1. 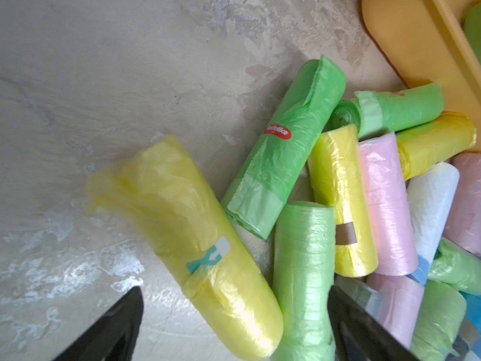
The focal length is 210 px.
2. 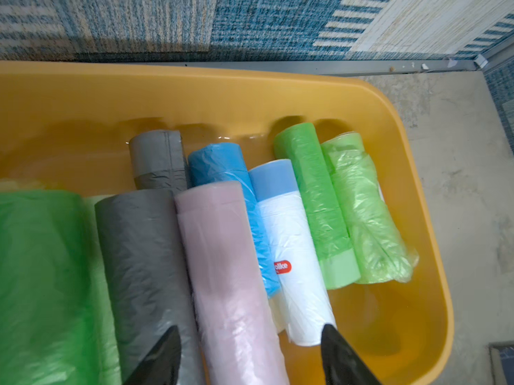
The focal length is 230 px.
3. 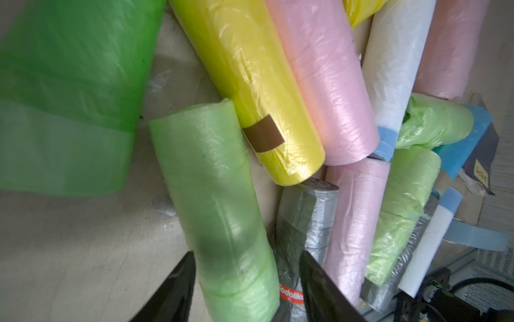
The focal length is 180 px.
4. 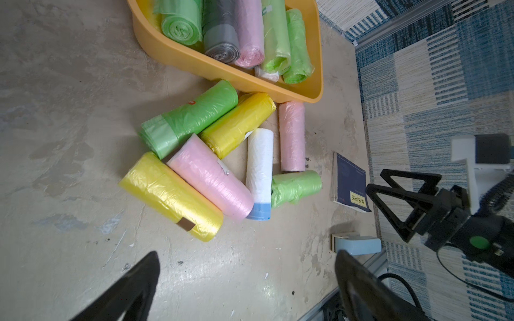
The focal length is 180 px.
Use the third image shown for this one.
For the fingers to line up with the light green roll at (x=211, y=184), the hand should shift 1.8 cm left.
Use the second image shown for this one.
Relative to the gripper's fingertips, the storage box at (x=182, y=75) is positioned 4.7 cm left, 8.8 cm up and 11.3 cm forward.
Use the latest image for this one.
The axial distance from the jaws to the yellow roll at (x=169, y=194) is 10.4 cm.
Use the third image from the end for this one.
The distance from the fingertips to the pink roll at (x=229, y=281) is 4.2 cm.
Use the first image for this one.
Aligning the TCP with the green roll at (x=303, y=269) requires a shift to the right.
